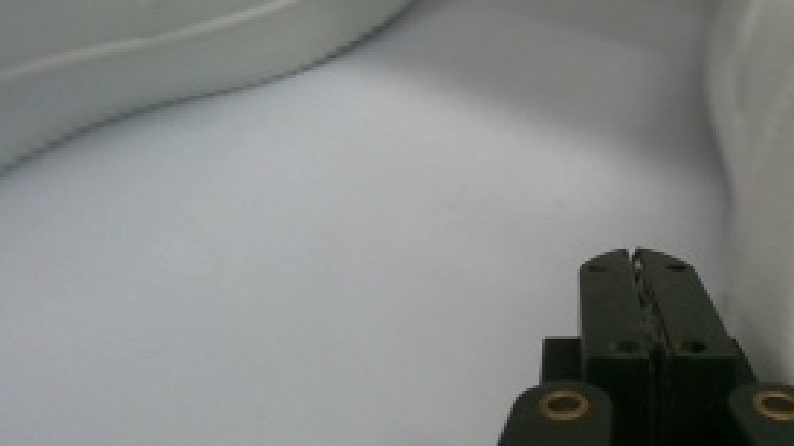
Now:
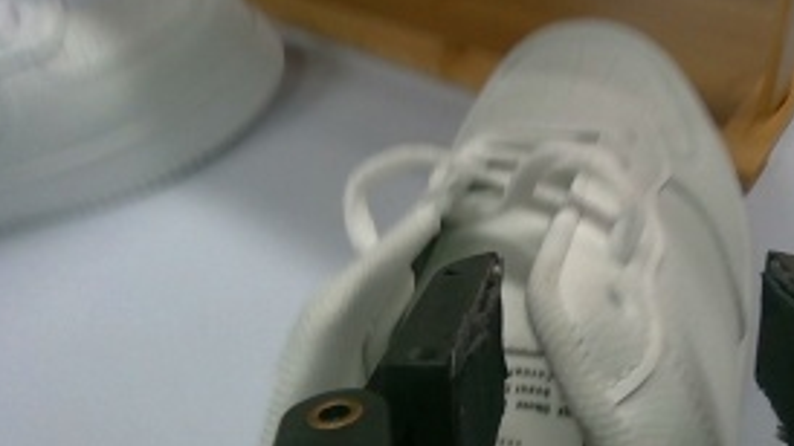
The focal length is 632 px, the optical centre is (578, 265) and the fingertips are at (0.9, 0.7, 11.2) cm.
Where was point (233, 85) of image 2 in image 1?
out of view
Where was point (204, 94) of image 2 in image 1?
out of view
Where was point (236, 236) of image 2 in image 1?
[438, 111]
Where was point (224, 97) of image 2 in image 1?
out of view
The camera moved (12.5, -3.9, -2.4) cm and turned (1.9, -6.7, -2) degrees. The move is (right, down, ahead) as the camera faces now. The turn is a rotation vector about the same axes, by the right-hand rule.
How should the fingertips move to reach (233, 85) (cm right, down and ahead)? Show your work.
Match in image 1: out of view, so can't triangulate
Depth by eye ≈ 28.9 cm
Right of the camera = (x − centre x) × depth / focal length = (233 − 578) × 28.9 / 632 = -15.8 cm
Down from the camera = (y − centre y) × depth / focal length = (85 − 265) × 28.9 / 632 = -8.2 cm
Offset = (right, down, depth) − fingertips = (-15.8, -8.2, 28.9) − (0.9, 0.7, 11.2) = (-16.7, -8.9, 17.7) cm
Would closing now pinch that exact spot? no
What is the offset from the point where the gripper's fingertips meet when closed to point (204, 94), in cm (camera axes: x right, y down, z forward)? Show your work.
Match in image 1: out of view, so can't triangulate
Depth by eye ≈ 28.2 cm
Right of the camera = (x − centre x) × depth / focal length = (204 − 578) × 28.2 / 632 = -16.7 cm
Down from the camera = (y − centre y) × depth / focal length = (94 − 265) × 28.2 / 632 = -7.6 cm
Offset = (right, down, depth) − fingertips = (-16.7, -7.6, 28.2) − (0.9, 0.7, 11.2) = (-17.6, -8.3, 17.0) cm
Would closing now pinch that exact spot? no
